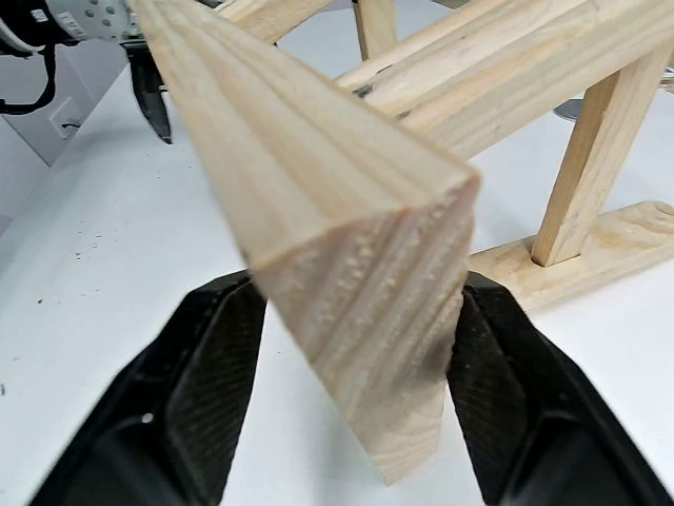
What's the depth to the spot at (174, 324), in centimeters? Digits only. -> 6.2
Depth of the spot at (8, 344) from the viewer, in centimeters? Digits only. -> 20.7
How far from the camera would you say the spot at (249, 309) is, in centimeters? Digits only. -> 7.9
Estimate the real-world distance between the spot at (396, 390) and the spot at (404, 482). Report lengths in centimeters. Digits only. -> 8.1
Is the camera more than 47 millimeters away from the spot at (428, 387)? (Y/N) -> Y.
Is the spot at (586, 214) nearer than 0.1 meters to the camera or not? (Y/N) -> N.
